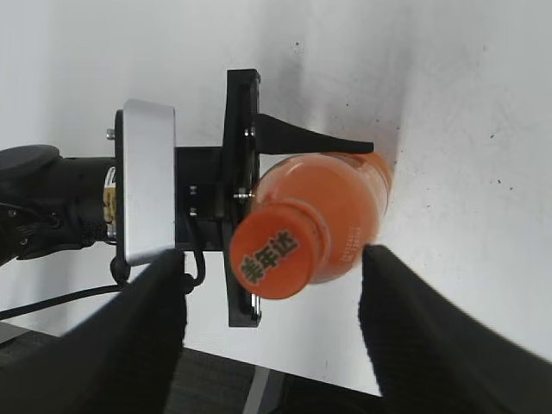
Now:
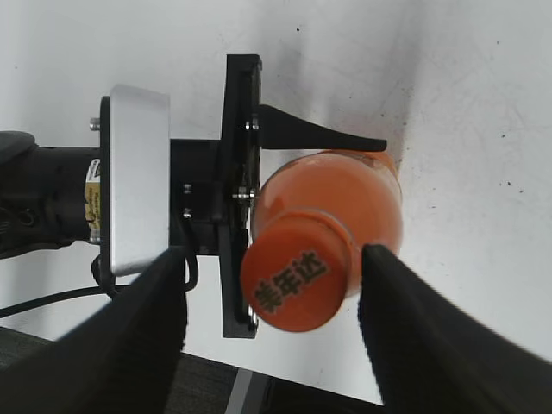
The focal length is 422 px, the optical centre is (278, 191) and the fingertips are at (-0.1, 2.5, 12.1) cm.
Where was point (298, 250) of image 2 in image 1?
[275, 230]
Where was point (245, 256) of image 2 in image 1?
[232, 238]
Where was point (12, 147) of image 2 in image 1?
[38, 159]
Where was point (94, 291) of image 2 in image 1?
[111, 289]
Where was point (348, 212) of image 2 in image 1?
[327, 203]
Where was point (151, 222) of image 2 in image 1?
[159, 217]
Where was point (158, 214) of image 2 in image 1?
[165, 210]
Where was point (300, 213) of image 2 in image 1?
[280, 202]
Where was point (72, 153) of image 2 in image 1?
[91, 163]
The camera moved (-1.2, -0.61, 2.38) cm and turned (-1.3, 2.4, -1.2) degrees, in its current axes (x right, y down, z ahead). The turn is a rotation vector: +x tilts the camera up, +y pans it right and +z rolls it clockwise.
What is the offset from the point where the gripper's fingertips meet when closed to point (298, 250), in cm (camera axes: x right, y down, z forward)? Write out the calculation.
In image 1: (275, 230)
Lens distortion: small
Corrected for the turn = (275, 230) rotated by (1.3, -2.4, 1.2) degrees = (257, 220)
Parallax in x = 257 − 298 = -41 px
Pixels from centre = 257 − 278 = -21 px
Depth = (focal length × move right − pixels from centre × move ahead) ÷ parallax = (422 × (-1.2) − (-21) × 2.38) ÷ (-41) = (-506.4 − (-49.98)) ÷ (-41) = -456.42 ÷ (-41) = 11.1 cm
Right of the camera = (x − centre x) × depth ÷ focal length = (298 − 278) × 11.1 ÷ 422 = 0.5 cm
Down from the camera = (y − centre y) × depth ÷ focal length = (250 − 191) × 11.1 ÷ 422 = 1.6 cm
Offset = (right, down, depth) − fingertips = (0.5, 1.6, 11.1) − (-0.1, 2.5, 12.1) = (0.6, -0.9, -1.0) cm
Between the fingers? maybe
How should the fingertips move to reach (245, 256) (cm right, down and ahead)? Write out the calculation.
In image 1: (232, 238)
Lens distortion: small
Corrected for the turn = (232, 238) rotated by (1.3, -2.4, 1.2) degrees = (213, 227)
Parallax in x = 213 − 245 = -32 px
Pixels from centre = 213 − 278 = -65 px
Depth = (focal length × move right − pixels from centre × move ahead) ÷ parallax = (422 × (-1.2) − (-65) × 2.38) ÷ (-32) = (-506.4 − (-154.7)) ÷ (-32) = -351.7 ÷ (-32) = 11.0 cm
Right of the camera = (x − centre x) × depth ÷ focal length = (245 − 278) × 11.0 ÷ 422 = -0.9 cm
Down from the camera = (y − centre y) × depth ÷ focal length = (256 − 191) × 11.0 ÷ 422 = 1.7 cm
Offset = (right, down, depth) − fingertips = (-0.9, 1.7, 11.0) − (-0.1, 2.5, 12.1) = (-0.8, -0.8, -1.1) cm
Between the fingers? maybe
